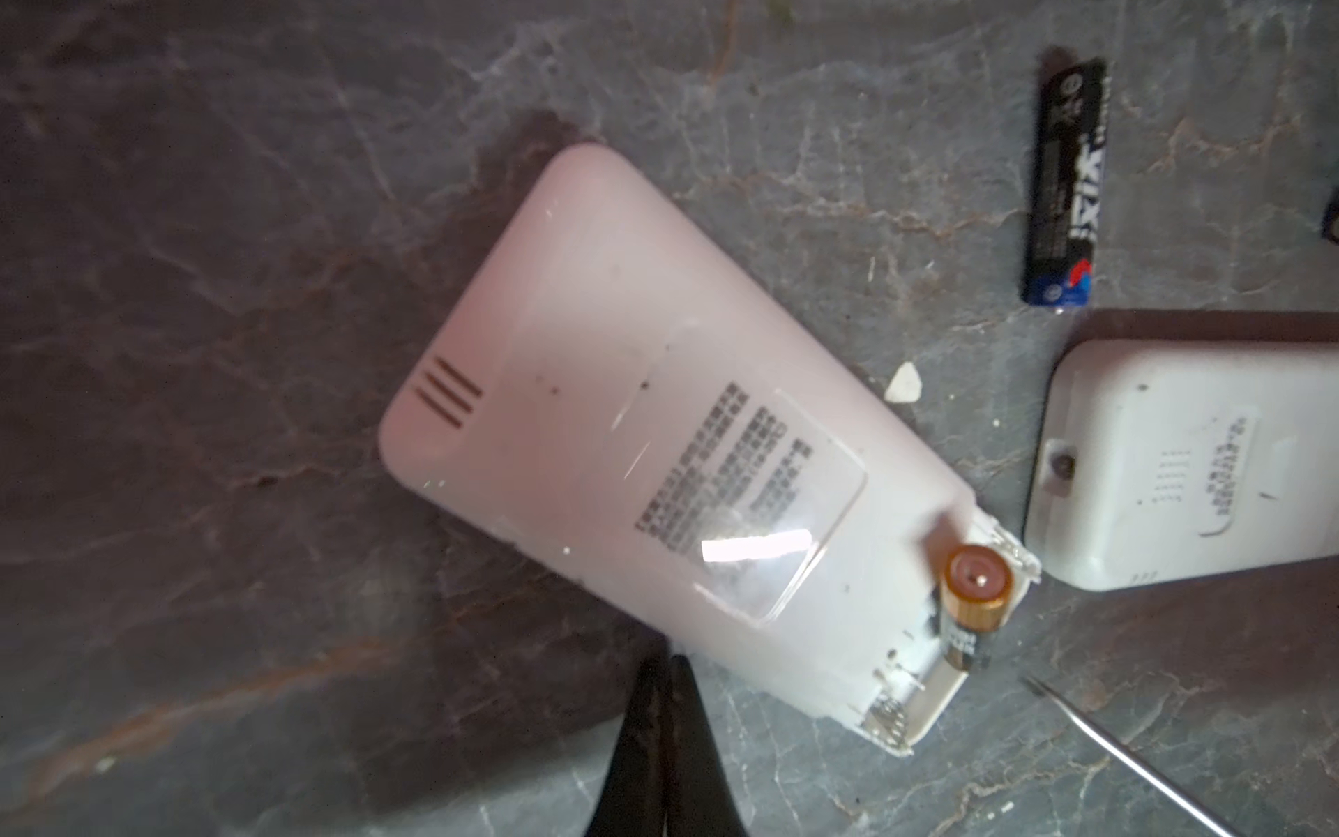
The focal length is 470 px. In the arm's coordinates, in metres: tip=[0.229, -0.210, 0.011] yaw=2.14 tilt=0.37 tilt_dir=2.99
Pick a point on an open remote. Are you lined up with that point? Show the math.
Open remote: pixel (637, 464)
Where the gripper would land: (654, 672)
Offset right in the picture ≈ -0.006 m
Offset up in the picture ≈ 0.048 m
Picture right, in the arm's axes = (cos(yaw), sin(yaw)) = (cos(2.14), sin(2.14)) = (-0.539, 0.842)
Picture up, in the arm's axes = (-sin(yaw), cos(yaw)) = (-0.842, -0.539)
Move = offset right · picture right + offset up · picture up = -0.006 · (-0.539, 0.842) + 0.048 · (-0.842, -0.539) = (-0.037, -0.031) m
Target = tip + move = (0.229, -0.210) + (-0.037, -0.031) = (0.192, -0.241) m
Distance to move = √((-0.037)² + (-0.031)²) = 0.048 m
Lined up (within 0.02 m)? 0.048 ≥ 0.02, so no
